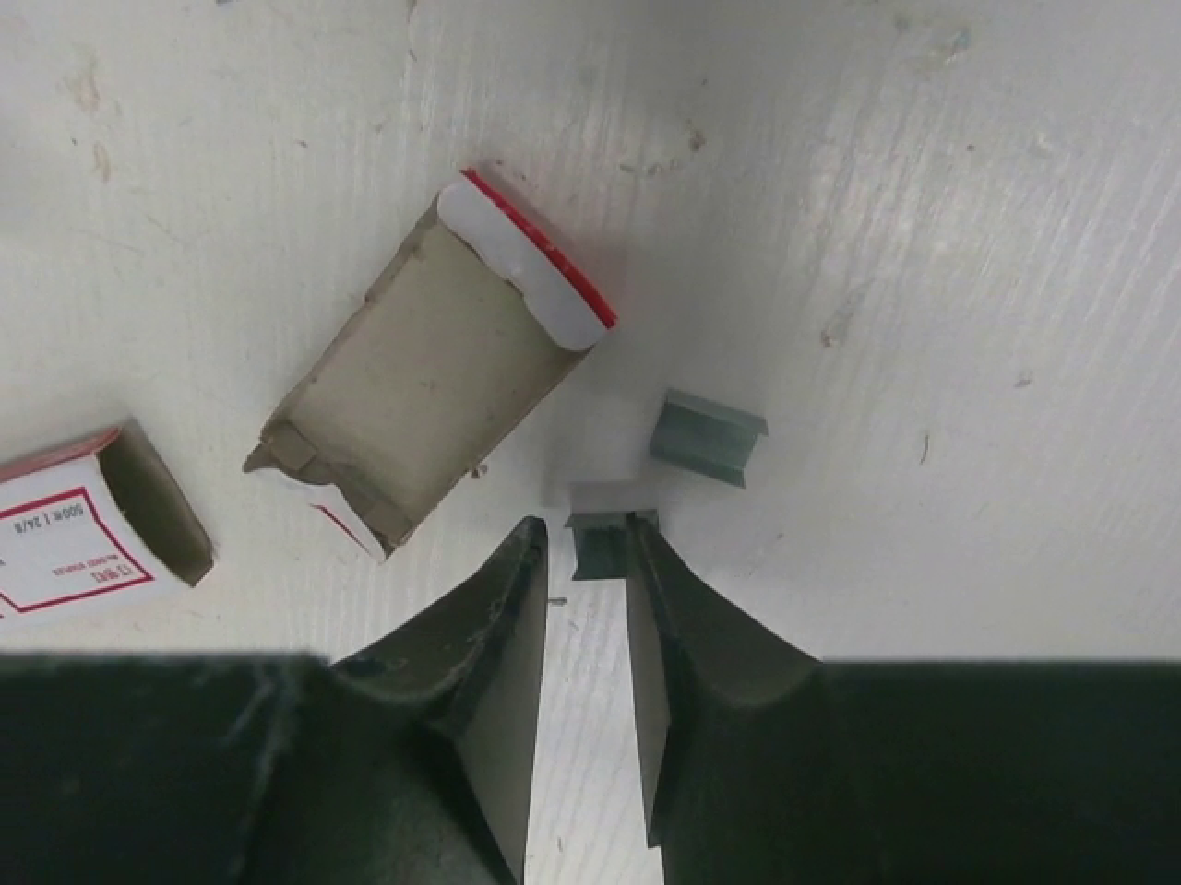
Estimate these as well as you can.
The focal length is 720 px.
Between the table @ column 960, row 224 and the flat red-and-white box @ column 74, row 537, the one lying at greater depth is the flat red-and-white box.
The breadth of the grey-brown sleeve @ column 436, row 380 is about 39 millimetres.
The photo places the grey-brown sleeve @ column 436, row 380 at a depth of 148 millimetres.
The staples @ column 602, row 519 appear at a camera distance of 156 millimetres.
